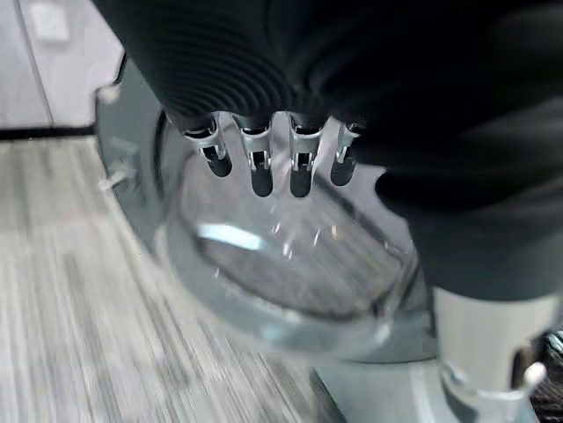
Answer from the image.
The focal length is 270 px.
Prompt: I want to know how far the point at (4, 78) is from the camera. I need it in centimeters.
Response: 72.5 cm.

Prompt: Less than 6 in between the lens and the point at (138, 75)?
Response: Nope.

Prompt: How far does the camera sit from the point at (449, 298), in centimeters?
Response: 7.0 cm.

